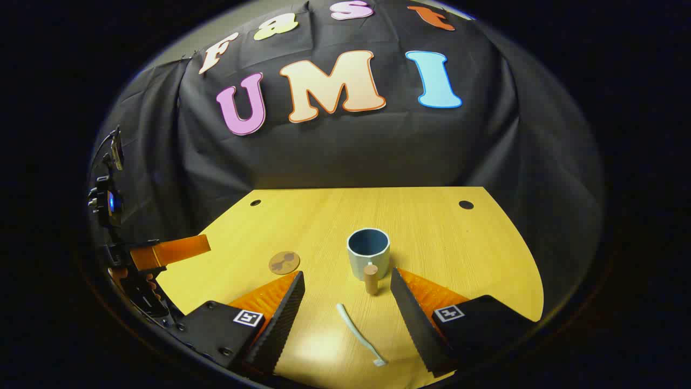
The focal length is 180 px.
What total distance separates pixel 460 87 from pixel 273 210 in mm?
941

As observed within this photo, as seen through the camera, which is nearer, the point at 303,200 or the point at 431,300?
the point at 431,300

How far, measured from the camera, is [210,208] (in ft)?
3.416

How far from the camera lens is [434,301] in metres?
0.082

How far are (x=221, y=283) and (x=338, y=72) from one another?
2.936 ft

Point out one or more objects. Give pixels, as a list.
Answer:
- cup (368, 253)
- toothbrush (359, 333)

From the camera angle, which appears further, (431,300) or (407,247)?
(407,247)

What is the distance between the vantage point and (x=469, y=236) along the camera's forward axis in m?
0.346

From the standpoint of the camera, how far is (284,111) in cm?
63.5

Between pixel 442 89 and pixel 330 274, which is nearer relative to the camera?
pixel 330 274

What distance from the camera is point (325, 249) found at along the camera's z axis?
1.296ft

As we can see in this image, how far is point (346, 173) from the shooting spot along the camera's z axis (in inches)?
28.80

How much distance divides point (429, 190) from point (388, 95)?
0.440 m

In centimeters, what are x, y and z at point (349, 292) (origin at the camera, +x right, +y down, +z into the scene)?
(0.7, 19.4, 27.8)

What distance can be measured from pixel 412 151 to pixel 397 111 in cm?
18.5

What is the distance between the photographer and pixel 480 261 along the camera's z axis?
0.269 meters

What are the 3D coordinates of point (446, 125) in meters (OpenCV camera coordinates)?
(0.388, -0.322, 0.525)

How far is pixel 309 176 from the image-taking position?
0.779 meters
